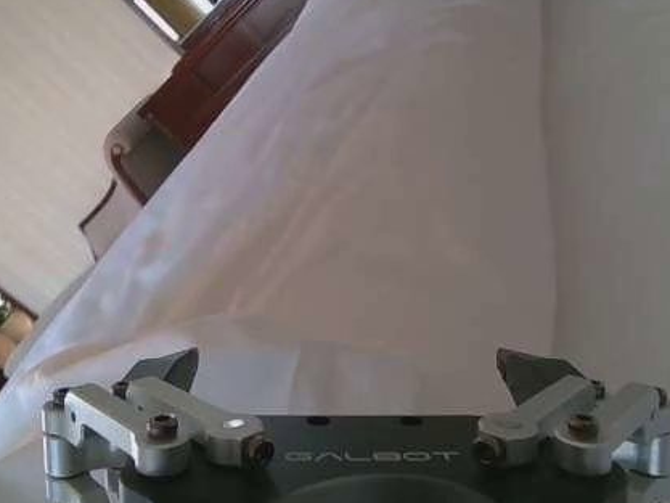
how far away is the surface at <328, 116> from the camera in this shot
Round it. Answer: 61 cm
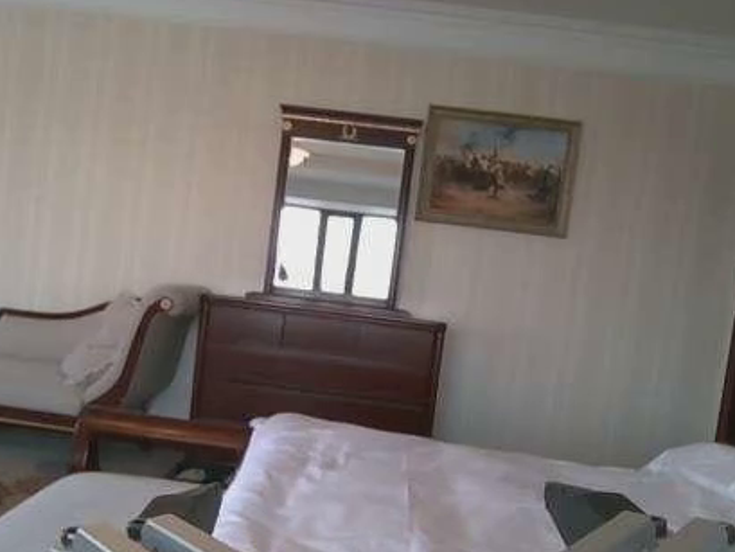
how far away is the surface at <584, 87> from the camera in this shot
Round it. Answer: 379 cm
